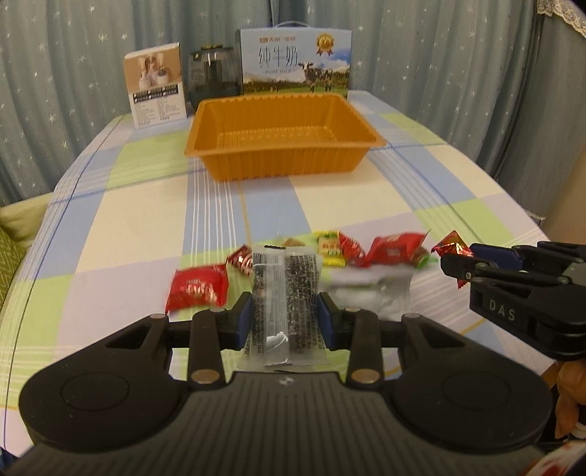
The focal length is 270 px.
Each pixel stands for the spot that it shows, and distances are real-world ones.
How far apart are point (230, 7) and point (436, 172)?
67.3cm

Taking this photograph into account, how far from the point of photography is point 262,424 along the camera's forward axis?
4.5cm

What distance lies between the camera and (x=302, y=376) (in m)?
0.061

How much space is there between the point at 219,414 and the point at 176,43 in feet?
2.329

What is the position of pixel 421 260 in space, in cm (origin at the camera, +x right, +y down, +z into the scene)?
(14.1, 3.0, 26.0)

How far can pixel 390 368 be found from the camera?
0.192 meters

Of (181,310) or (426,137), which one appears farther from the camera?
(426,137)

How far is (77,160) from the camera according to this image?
460mm

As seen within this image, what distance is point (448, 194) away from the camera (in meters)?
0.372

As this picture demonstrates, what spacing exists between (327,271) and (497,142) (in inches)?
56.16

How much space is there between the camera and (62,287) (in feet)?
0.786

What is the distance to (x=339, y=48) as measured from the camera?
557 millimetres

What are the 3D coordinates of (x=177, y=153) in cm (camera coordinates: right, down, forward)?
(-19.7, -14.1, 45.3)

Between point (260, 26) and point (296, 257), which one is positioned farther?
point (260, 26)

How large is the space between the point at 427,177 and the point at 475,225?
123 mm

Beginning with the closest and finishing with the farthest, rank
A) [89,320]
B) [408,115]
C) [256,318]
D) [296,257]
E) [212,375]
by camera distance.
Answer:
[212,375] < [256,318] < [296,257] < [89,320] < [408,115]

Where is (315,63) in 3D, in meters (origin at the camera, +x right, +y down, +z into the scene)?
(0.073, -0.412, 0.576)

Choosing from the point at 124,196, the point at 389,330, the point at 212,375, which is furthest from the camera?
the point at 124,196

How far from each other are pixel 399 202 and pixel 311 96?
270 mm

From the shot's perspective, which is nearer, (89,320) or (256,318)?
(256,318)

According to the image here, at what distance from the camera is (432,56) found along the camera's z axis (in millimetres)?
828

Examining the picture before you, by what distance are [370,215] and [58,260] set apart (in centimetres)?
42.1

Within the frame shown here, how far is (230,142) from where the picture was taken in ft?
1.533
